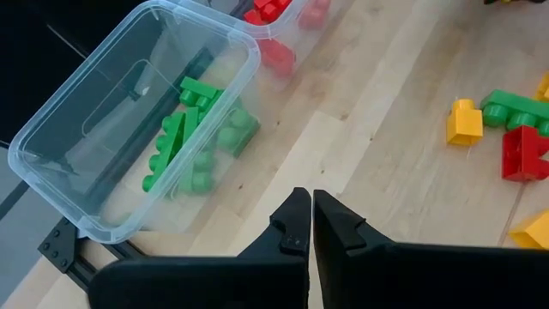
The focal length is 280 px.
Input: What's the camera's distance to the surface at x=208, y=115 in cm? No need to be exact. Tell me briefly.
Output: From where the picture was taken, the surface at x=208, y=115 is about 28 cm away.
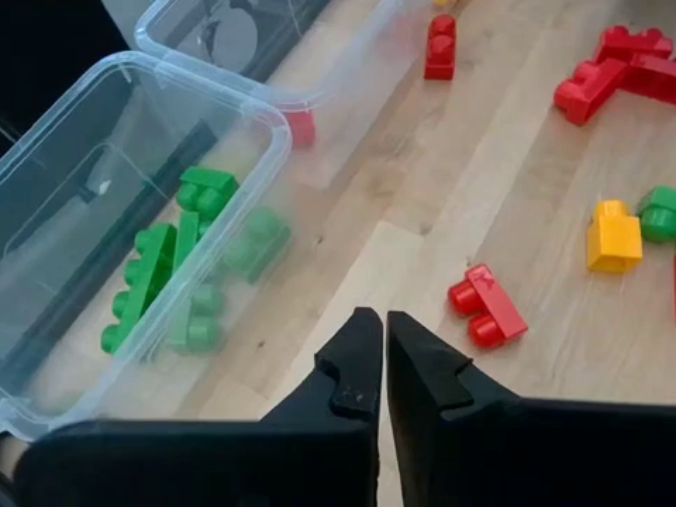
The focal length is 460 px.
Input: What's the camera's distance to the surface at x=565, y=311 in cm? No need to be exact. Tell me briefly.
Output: From where the picture was taken, the surface at x=565, y=311 is about 38 cm away.
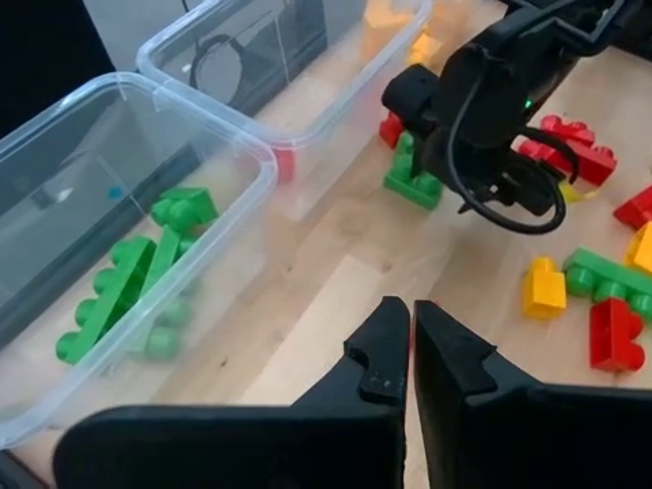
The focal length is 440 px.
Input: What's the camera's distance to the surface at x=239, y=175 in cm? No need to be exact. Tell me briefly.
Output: From where the picture was taken, the surface at x=239, y=175 is about 40 cm away.
